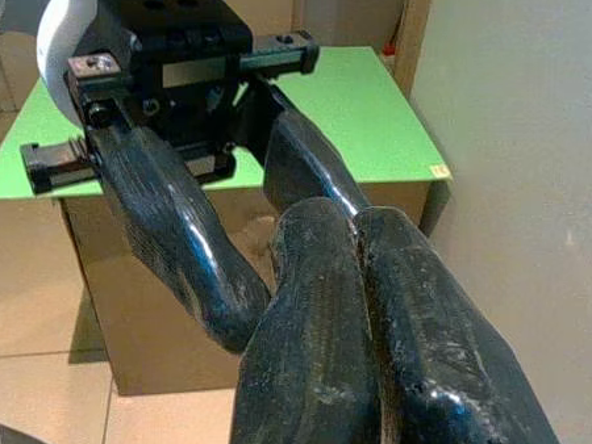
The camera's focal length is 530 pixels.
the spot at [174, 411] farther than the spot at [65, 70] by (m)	0.77
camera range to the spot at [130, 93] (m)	0.14
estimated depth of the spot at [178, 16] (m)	0.15
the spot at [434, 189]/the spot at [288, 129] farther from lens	spot at [434, 189]
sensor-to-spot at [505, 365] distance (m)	0.06
